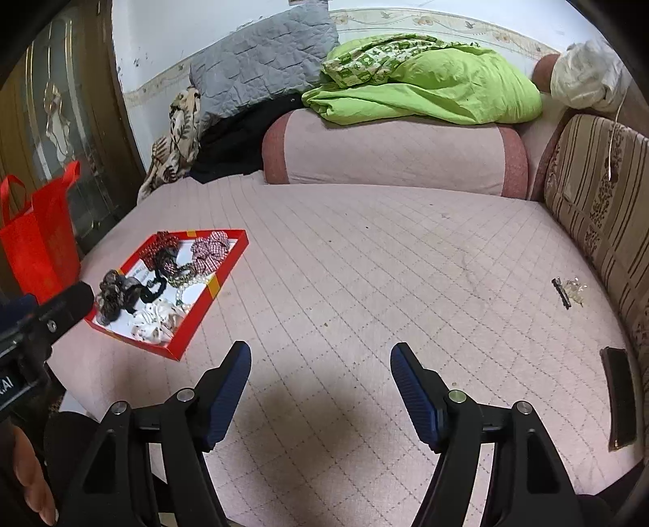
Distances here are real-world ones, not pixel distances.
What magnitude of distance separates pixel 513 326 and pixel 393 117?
1.861ft

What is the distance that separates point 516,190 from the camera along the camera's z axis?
1.648 feet

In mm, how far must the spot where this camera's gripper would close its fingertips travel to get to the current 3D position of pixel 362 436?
130

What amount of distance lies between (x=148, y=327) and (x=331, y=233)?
13.04 inches

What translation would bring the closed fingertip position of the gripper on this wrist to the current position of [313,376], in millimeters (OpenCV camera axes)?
(-8, 65, 118)

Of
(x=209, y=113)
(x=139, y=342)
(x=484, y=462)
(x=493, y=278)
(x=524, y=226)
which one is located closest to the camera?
(x=484, y=462)

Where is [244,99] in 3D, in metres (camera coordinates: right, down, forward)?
(-0.256, -0.611, 0.652)

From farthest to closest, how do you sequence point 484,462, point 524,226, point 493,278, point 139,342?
point 524,226 → point 493,278 → point 139,342 → point 484,462

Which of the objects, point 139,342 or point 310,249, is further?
point 310,249

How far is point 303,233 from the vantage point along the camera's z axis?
1.483 ft

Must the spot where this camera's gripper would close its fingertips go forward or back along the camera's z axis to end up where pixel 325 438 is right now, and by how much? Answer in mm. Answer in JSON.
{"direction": "forward", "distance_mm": 68}

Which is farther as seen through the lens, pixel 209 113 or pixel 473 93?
pixel 209 113

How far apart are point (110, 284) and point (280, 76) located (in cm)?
75.3

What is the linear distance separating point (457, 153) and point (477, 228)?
25.0 cm

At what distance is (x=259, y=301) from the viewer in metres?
0.34

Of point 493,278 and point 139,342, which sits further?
point 493,278

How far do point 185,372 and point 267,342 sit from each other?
11.2 cm

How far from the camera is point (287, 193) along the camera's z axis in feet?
1.97

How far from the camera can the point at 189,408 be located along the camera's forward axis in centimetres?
6.5

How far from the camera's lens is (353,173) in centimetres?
62.2

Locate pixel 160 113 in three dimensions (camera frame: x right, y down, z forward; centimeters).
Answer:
(-81.8, -85.1, 86.3)

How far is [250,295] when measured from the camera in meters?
0.35

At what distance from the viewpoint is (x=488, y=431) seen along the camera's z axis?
0.183 ft

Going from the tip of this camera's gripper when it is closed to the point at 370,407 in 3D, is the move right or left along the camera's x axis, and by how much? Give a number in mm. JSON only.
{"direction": "right", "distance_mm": 47}

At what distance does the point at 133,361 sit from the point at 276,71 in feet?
2.80

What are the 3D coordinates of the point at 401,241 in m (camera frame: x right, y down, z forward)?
(0.138, -0.066, 0.406)

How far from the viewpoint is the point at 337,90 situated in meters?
0.57
